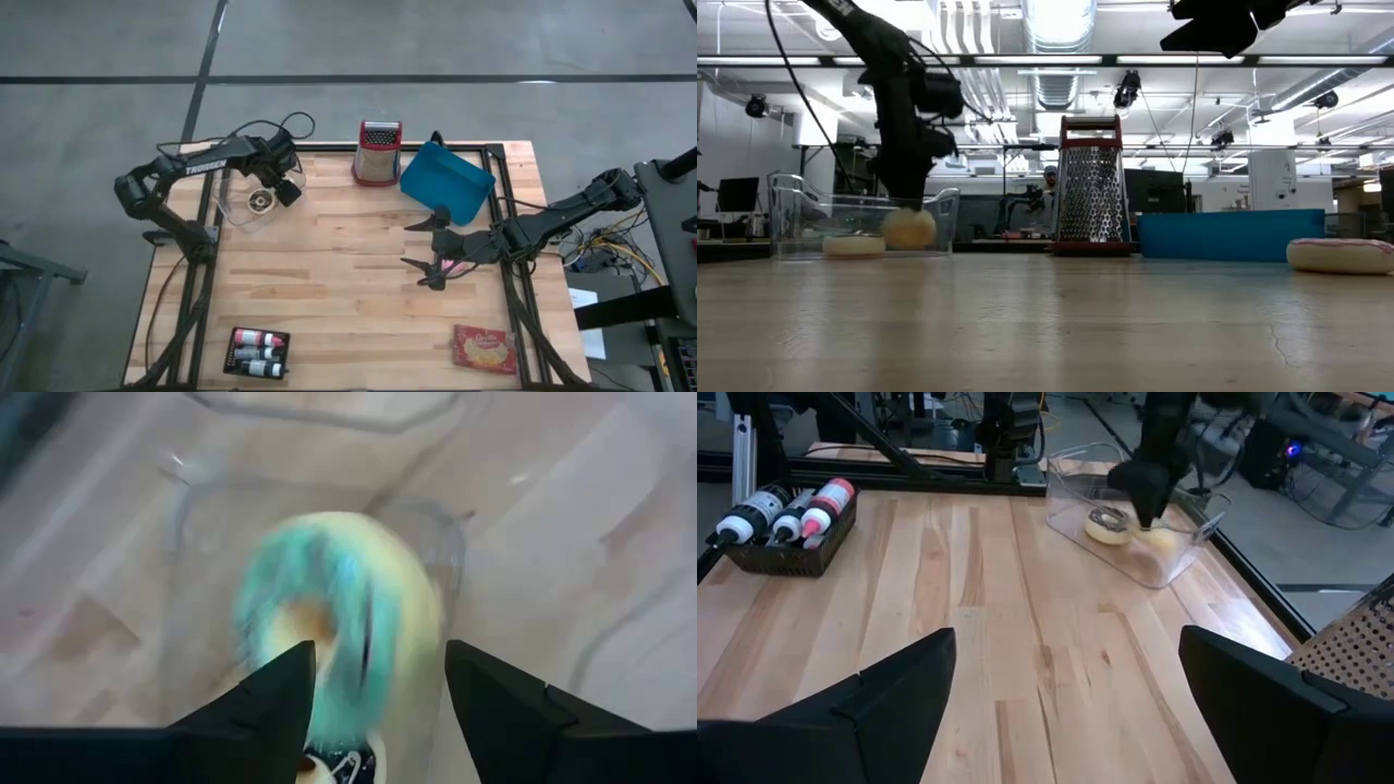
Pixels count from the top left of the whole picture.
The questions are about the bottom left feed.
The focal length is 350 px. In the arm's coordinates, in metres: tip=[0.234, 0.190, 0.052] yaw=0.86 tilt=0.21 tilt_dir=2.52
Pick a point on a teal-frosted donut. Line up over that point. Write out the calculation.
Teal-frosted donut: pixel (339, 627)
Going straight down, the gripper lands at: (377, 624)
Gap right in the picture ~ -0.017 m
Gap up in the picture ~ -0.002 m
Picture right, in the arm's axes = (cos(yaw), sin(yaw)) = (cos(0.86), sin(0.86)) = (0.652, 0.758)
Picture up, in the arm's axes = (-sin(yaw), cos(yaw)) = (-0.758, 0.652)
Move = gap right * picture right + gap up * picture up = -0.017 * (0.652, 0.758) + (-0.002) * (-0.758, 0.652) = (-0.010, -0.014) m
Target = tip + move = (0.234, 0.190) + (-0.010, -0.014) = (0.224, 0.176) m
Distance to move = sqrt((-0.010)**2 + (-0.014)**2) = 0.017 m
Lined up to begin with (within 0.02 m)? 0.017 < 0.02, so yes
